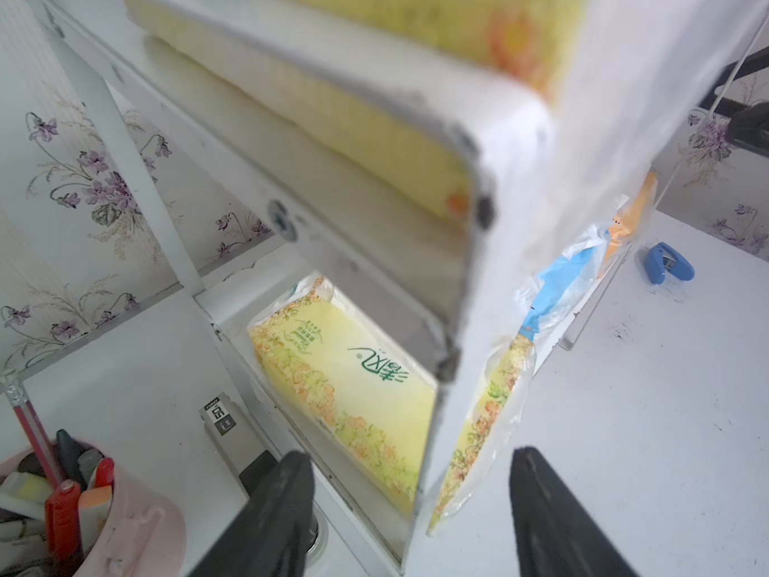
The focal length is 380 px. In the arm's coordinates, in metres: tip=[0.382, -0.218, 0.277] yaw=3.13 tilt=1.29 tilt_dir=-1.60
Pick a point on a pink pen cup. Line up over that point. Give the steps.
Pink pen cup: pixel (143, 532)
Spot straight below the gripper: (401, 558)
Gap right in the image: about -0.155 m
Gap up in the image: about 0.023 m
Image right, in the arm's axes = (cos(yaw), sin(yaw)) = (cos(3.13), sin(3.13)) = (-1.000, 0.012)
Image up, in the arm's axes = (-sin(yaw), cos(yaw)) = (-0.012, -1.000)
Move = gap right * image right + gap up * image up = -0.155 * (-1.000, 0.012) + 0.023 * (-0.012, -1.000) = (0.155, -0.025) m
New position = tip + move = (0.382, -0.218) + (0.155, -0.025) = (0.537, -0.243) m
Length of the move = sqrt(0.155^2 + (-0.025)^2) = 0.157 m
Lined up already (within 0.02 m)? 0.157 >= 0.02, so no
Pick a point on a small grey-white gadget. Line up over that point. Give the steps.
Small grey-white gadget: pixel (232, 433)
Spot straight below the gripper: (401, 558)
Gap right in the image: about -0.138 m
Gap up in the image: about 0.097 m
Image right, in the arm's axes = (cos(yaw), sin(yaw)) = (cos(3.13), sin(3.13)) = (-1.000, 0.012)
Image up, in the arm's axes = (-sin(yaw), cos(yaw)) = (-0.012, -1.000)
Move = gap right * image right + gap up * image up = -0.138 * (-1.000, 0.012) + 0.097 * (-0.012, -1.000) = (0.137, -0.099) m
New position = tip + move = (0.382, -0.218) + (0.137, -0.099) = (0.519, -0.317) m
Length of the move = sqrt(0.137^2 + (-0.099)^2) = 0.169 m
Lined up already (within 0.02 m)? 0.169 >= 0.02, so no
